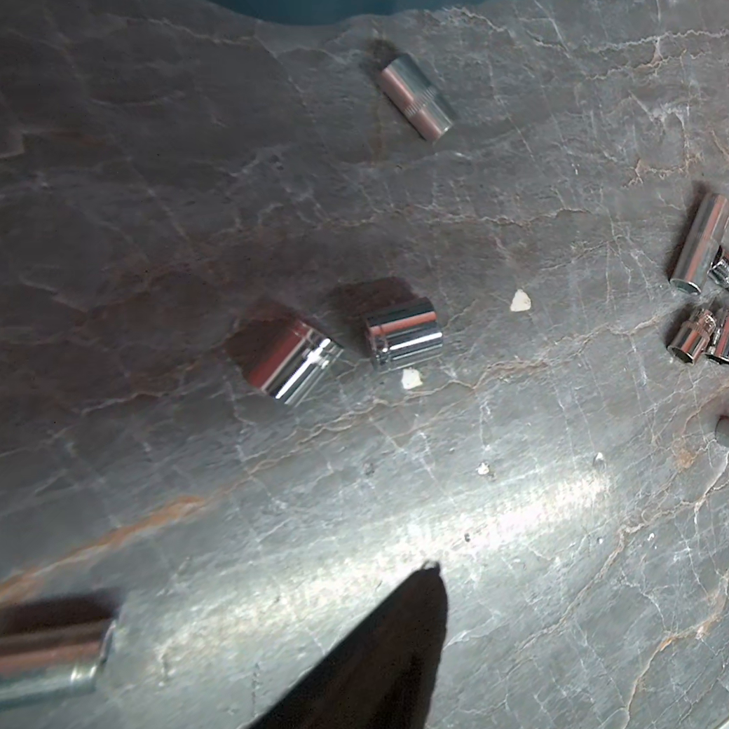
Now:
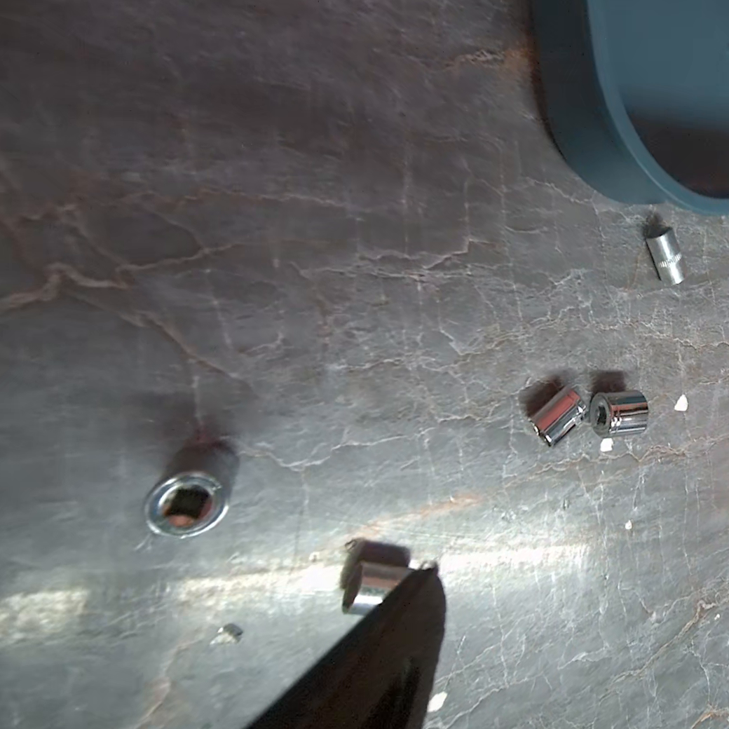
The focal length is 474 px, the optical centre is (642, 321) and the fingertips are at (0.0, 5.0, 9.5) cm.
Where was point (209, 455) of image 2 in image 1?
out of view
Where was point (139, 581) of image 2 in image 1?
out of view
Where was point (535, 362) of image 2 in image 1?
[238, 294]
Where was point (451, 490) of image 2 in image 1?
[152, 499]
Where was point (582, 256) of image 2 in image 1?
[271, 125]
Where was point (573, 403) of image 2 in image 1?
[303, 338]
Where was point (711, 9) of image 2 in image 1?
out of view
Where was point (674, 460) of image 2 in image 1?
[531, 374]
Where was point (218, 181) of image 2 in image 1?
out of view
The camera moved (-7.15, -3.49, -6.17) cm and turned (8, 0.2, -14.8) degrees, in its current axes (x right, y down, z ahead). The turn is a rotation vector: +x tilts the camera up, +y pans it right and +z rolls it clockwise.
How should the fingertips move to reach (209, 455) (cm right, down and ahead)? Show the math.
In image 1: out of view, so can't triangulate
Estimated depth ≈ 14.4 cm
Right of the camera ≈ -13.2 cm
Down from the camera ≈ 3.8 cm
Offset = (right, down, depth) - fingertips = (-13.2, 3.8, 14.4) - (0.0, 5.0, 9.5) = (-13.2, -1.2, 4.9) cm
Between the fingers? no
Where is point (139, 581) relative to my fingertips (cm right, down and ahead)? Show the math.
In image 1: out of view, so can't triangulate
Estimated depth ≈ 13.8 cm
Right of the camera ≈ -14.7 cm
Down from the camera ≈ 7.1 cm
Offset = (right, down, depth) - fingertips = (-14.7, 7.1, 13.8) - (0.0, 5.0, 9.5) = (-14.7, 2.1, 4.3) cm
Between the fingers? no
